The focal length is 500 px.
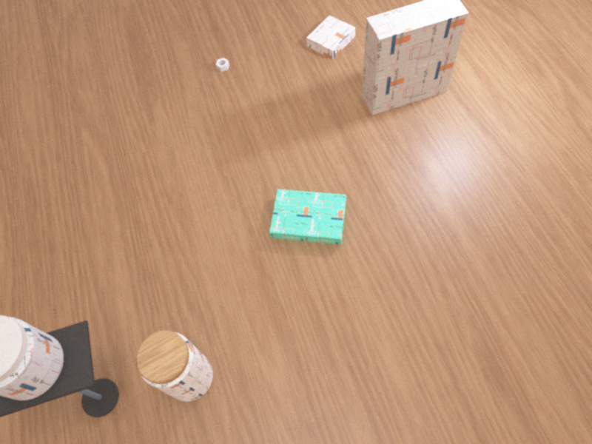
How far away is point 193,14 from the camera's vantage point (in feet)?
4.081

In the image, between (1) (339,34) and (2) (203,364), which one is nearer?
(2) (203,364)

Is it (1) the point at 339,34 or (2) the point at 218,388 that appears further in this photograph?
(1) the point at 339,34

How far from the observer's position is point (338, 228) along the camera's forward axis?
2.979 ft

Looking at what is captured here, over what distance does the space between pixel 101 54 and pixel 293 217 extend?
66.8 cm

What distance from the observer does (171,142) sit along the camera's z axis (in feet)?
3.477

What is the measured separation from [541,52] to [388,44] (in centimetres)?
43.1

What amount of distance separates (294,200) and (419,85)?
1.174ft

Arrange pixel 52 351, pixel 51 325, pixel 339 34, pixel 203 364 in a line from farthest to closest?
pixel 339 34 → pixel 51 325 → pixel 203 364 → pixel 52 351

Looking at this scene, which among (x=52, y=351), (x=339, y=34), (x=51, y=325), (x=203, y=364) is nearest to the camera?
(x=52, y=351)

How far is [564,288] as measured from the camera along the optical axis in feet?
2.782

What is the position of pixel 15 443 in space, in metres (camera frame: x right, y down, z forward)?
(-0.447, 0.354, 0.798)

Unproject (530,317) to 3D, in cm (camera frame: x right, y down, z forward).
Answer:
(39.0, 15.8, 82.9)

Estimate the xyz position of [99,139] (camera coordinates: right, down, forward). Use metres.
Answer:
(-0.424, -0.178, 1.079)

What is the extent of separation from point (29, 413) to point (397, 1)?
1153 mm

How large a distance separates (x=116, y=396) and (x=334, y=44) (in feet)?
2.752

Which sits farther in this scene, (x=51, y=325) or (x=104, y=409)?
(x=51, y=325)

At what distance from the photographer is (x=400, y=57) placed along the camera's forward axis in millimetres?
931

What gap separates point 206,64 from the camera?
115.9 cm

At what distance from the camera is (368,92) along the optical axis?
1026mm

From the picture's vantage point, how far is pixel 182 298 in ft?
2.928

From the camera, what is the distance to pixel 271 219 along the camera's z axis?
92.8 centimetres

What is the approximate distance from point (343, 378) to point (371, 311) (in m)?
0.123
